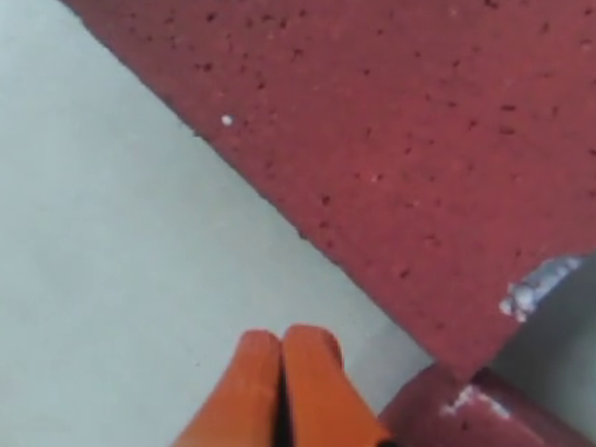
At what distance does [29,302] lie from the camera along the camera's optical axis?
199 mm

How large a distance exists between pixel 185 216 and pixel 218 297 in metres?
0.03

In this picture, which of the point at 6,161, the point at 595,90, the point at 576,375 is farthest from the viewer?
the point at 6,161

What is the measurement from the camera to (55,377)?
0.648ft

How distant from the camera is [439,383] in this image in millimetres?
135

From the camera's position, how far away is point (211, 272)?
190 mm

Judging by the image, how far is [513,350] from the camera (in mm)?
178

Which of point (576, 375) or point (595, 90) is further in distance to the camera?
point (576, 375)

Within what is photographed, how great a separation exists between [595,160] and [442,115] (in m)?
0.03

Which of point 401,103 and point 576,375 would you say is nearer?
point 401,103

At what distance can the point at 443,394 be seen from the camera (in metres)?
0.13

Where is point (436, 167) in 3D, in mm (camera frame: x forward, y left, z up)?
(129, -27, 11)

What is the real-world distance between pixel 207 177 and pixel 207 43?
0.06 meters

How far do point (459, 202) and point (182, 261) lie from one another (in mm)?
91

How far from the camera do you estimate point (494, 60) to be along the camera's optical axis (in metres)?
0.13

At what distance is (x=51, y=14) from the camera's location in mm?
196

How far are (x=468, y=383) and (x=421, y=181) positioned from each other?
0.04 metres

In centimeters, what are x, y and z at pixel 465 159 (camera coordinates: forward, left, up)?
(12.8, -3.2, 1.2)

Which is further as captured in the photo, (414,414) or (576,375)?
(576,375)

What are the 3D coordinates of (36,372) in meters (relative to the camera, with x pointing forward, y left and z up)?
(0.199, 0.076, -0.043)

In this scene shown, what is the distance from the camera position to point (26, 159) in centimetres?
19.8

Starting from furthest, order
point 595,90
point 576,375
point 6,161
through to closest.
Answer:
1. point 6,161
2. point 576,375
3. point 595,90
